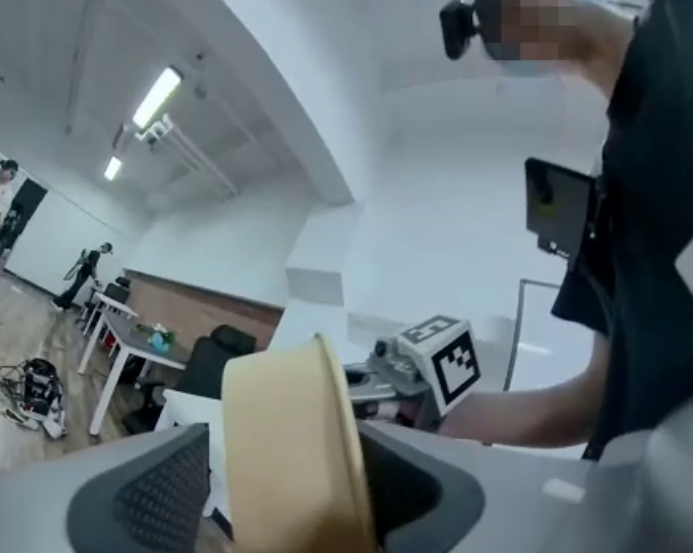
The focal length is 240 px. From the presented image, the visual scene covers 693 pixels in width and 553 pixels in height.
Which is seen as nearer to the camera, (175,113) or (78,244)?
(175,113)

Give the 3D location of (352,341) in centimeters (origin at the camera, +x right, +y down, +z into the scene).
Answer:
(4.7, 38.7, 141.9)

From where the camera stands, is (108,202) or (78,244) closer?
(78,244)

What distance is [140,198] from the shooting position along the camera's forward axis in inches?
162.40

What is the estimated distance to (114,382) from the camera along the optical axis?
98.2 cm

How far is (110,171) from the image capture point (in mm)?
2943

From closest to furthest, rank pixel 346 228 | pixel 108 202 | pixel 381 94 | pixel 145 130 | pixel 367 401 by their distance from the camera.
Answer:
pixel 367 401 < pixel 346 228 < pixel 381 94 < pixel 145 130 < pixel 108 202

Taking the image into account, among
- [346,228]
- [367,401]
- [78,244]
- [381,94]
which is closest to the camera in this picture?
[367,401]

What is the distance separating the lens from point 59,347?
4.538ft

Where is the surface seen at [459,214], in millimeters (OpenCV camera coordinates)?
(673, -369, 1432)

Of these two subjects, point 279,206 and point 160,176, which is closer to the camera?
point 279,206

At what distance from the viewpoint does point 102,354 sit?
80.09 inches

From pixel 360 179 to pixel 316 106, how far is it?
55.8cm

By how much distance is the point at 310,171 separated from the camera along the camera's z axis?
1405 mm

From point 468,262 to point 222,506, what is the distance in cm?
192.2

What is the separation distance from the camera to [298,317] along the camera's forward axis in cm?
143.2

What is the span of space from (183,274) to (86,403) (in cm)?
177.7

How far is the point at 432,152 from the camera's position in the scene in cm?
178.5

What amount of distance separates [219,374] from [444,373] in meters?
1.588

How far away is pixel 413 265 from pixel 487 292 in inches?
16.11

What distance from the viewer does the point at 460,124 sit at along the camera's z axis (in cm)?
176.9

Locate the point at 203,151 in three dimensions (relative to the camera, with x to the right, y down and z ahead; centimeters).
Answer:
(-188.2, -184.7, 281.1)

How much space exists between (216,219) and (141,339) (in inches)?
74.50
